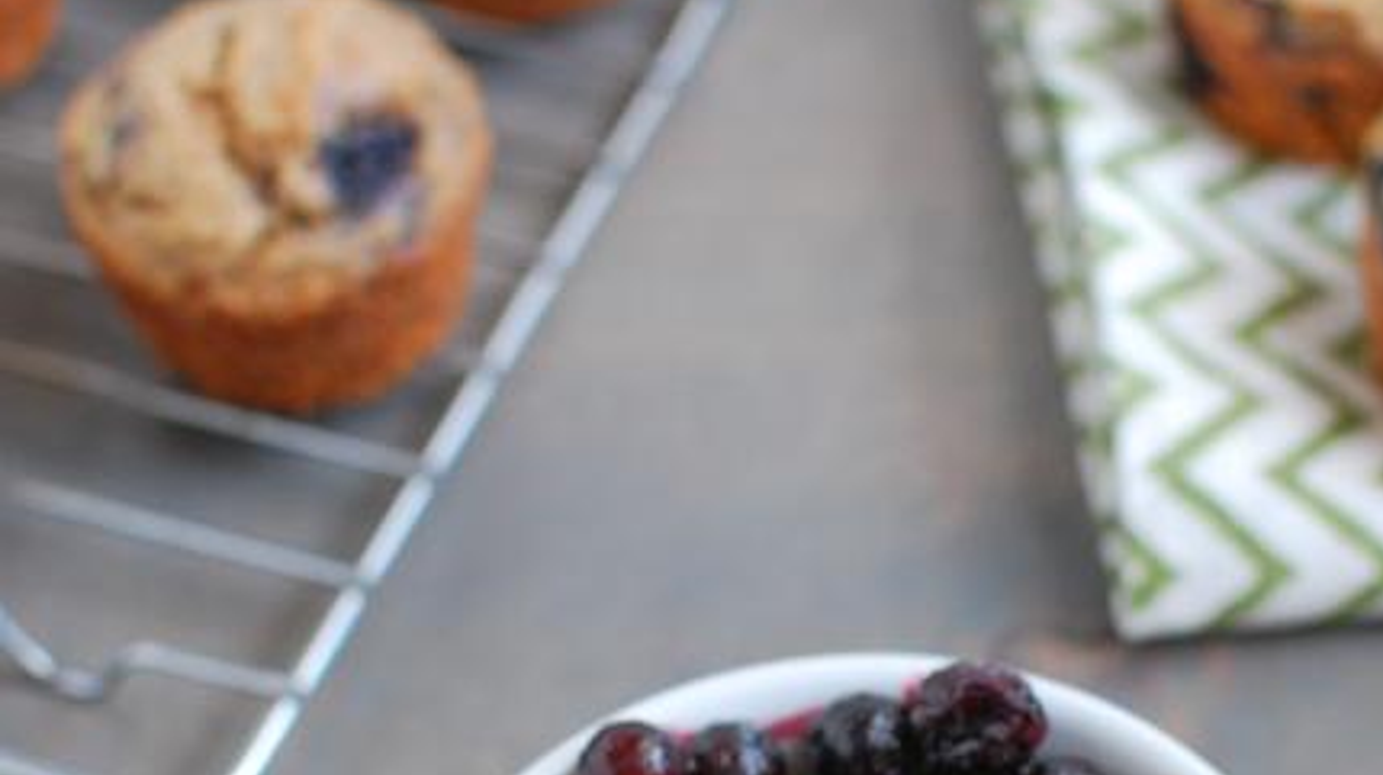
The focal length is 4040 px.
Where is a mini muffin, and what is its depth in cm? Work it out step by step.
Location: (281, 191)
Edge pixels: (188, 4), (381, 390)
Size in the image = √((381 − 188)² + (390 − 4)²) = 432 px
Physical size ≈ 6.5 cm
Distance from the camera = focal length × physical size / size in the image = 4040 × 6.5 / 432 = 60.8 cm
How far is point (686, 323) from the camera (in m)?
0.645
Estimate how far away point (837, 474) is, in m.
0.622
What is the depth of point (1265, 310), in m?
0.631
